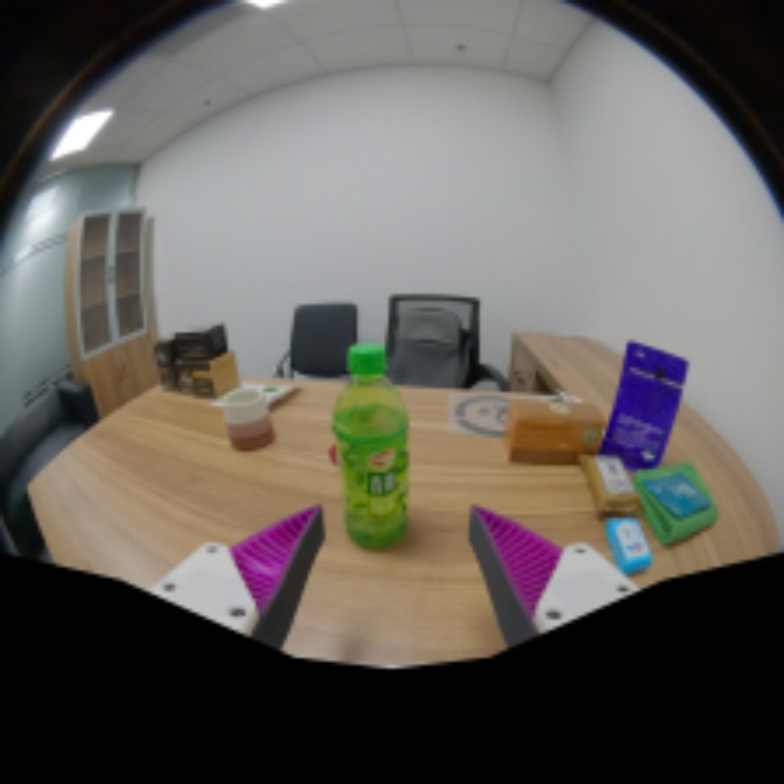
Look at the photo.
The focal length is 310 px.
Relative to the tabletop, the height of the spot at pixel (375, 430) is 14.5 centimeters.
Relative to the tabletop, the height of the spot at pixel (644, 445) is 4.6 centimeters.
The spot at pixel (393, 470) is 10.6 centimeters above the tabletop.
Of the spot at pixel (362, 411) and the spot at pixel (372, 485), the spot at pixel (362, 411) is higher.
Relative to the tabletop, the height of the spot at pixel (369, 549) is 0.0 centimeters.
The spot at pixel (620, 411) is 8.4 centimeters above the tabletop.
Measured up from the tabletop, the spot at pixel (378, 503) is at 7.1 centimeters.
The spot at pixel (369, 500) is 7.4 centimeters above the tabletop.
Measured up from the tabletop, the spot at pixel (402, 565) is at 0.0 centimeters.
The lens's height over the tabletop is 26.3 centimeters.
